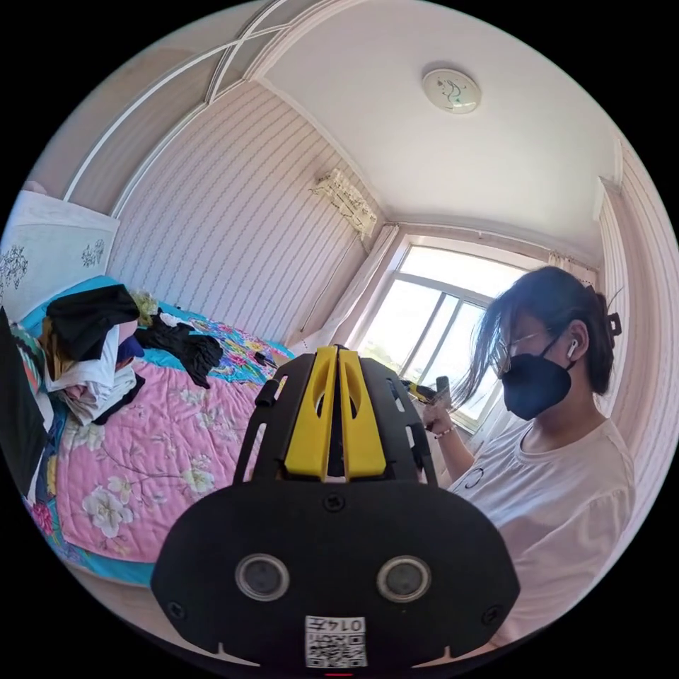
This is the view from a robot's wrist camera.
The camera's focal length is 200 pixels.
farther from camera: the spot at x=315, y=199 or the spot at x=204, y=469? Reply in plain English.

Between the spot at x=204, y=469 and the spot at x=315, y=199, the one that lies farther from the camera is the spot at x=315, y=199.

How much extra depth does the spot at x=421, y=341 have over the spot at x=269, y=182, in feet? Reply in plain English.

Along the optical axis, the spot at x=421, y=341 is offset behind the spot at x=269, y=182 by 2.5 feet.

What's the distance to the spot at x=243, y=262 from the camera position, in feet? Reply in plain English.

The z-distance from the camera to the spot at x=243, y=262 is 6.0 feet.

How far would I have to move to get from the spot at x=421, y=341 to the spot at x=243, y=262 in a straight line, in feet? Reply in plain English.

Measured in 3D, the distance from the spot at x=421, y=341 to the spot at x=243, y=262 is 7.3 feet.

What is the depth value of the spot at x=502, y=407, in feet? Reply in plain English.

The spot at x=502, y=407 appears at a camera distance of 4.5 feet.

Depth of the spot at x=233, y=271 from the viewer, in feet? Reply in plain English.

In camera coordinates, the spot at x=233, y=271 has a depth of 6.0 feet.

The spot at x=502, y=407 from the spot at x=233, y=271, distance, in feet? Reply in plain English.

The spot at x=502, y=407 and the spot at x=233, y=271 sit about 9.5 feet from each other.

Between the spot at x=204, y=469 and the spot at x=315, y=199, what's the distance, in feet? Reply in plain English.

Measured in 3D, the distance from the spot at x=204, y=469 to the spot at x=315, y=199 is 8.5 feet.

